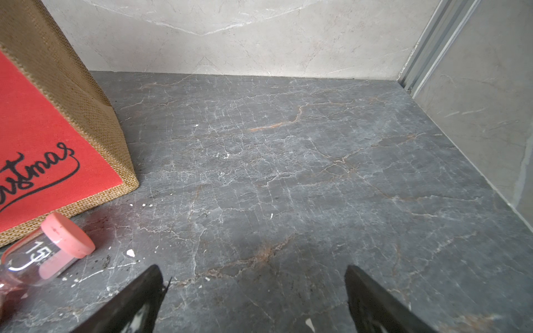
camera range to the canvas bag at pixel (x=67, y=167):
16.9 cm
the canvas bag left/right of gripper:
left
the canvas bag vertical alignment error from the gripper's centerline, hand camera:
up 1.2 cm
